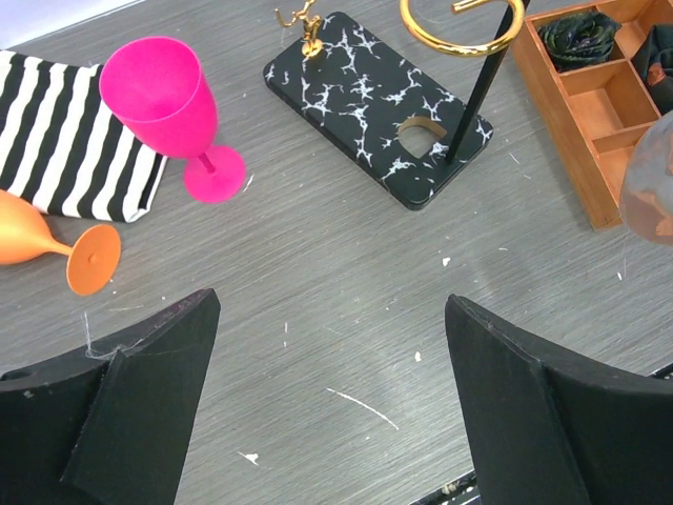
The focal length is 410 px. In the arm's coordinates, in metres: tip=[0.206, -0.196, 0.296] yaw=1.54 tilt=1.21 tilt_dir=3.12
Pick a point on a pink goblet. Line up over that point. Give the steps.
Pink goblet: pixel (155, 88)
Where the gripper would land: (341, 362)
Gap right in the picture ≈ -0.170 m
Gap up in the picture ≈ 0.232 m
Picture right, in the arm's axes = (cos(yaw), sin(yaw)) = (cos(1.54), sin(1.54)) = (0.031, 1.000)
Picture up, in the arm's axes = (-sin(yaw), cos(yaw)) = (-1.000, 0.031)
Move = gap right · picture right + gap up · picture up = -0.170 · (0.031, 1.000) + 0.232 · (-1.000, 0.031) = (-0.237, -0.163) m
New position = tip + move = (0.206, -0.196) + (-0.237, -0.163) = (-0.031, -0.359) m
Distance to move = √((-0.237)² + (-0.163)²) = 0.288 m
Already lined up (within 0.02 m)? 0.288 ≥ 0.02, so no
